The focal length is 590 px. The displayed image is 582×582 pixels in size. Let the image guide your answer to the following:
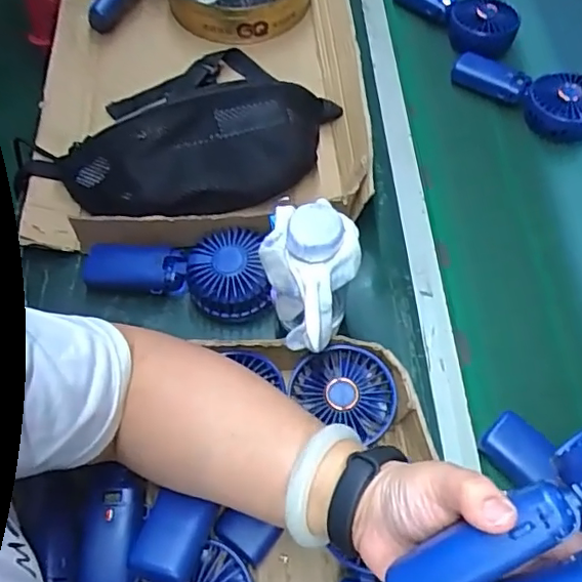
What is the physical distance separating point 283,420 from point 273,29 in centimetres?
52.7

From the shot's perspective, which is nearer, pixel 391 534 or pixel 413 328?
pixel 391 534

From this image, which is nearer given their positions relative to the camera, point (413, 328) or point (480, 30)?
point (413, 328)

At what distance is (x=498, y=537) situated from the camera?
26.4cm

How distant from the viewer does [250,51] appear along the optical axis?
28.41 inches

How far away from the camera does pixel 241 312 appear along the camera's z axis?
54.3cm

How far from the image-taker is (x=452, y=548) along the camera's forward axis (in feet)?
0.900

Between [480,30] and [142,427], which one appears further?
[480,30]

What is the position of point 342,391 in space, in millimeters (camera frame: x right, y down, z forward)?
(41, 81, 470)

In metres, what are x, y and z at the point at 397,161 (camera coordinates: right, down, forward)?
(0.123, -0.150, 0.678)

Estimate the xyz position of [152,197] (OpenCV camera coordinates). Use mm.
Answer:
(-132, -89, 560)

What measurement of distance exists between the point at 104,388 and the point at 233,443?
0.286 feet

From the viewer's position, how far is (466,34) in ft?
2.362

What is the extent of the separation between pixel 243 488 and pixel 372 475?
8.3cm

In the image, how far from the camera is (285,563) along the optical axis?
17.90 inches

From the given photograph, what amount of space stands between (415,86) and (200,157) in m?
0.342

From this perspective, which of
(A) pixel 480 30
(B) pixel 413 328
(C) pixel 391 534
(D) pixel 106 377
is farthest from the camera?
(A) pixel 480 30

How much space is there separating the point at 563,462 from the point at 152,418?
0.243m

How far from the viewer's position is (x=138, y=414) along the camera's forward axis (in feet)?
1.266

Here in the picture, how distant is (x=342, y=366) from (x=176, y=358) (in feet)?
0.515

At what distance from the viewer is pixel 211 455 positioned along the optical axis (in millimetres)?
368

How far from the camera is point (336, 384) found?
0.472 m

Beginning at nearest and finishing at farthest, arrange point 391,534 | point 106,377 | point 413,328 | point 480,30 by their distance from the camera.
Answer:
point 391,534
point 106,377
point 413,328
point 480,30
